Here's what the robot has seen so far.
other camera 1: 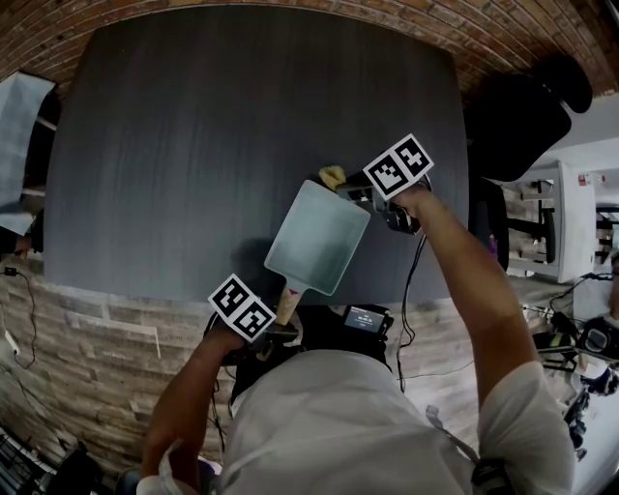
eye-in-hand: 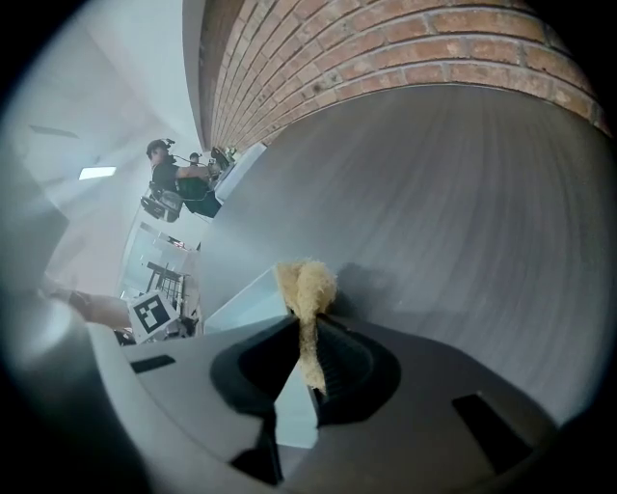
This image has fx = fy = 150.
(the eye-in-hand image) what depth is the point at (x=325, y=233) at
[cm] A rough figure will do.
18
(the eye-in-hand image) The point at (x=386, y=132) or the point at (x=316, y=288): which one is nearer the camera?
point at (x=316, y=288)
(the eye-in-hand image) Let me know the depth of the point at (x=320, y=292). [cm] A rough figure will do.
11
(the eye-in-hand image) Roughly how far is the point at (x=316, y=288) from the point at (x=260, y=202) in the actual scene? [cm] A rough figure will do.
31
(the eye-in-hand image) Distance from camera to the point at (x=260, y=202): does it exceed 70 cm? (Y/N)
N
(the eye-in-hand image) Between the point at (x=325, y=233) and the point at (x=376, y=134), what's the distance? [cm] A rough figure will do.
21
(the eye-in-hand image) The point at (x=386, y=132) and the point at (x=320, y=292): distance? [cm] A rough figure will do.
27
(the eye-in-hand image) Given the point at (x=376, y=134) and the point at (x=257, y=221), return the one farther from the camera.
point at (x=257, y=221)
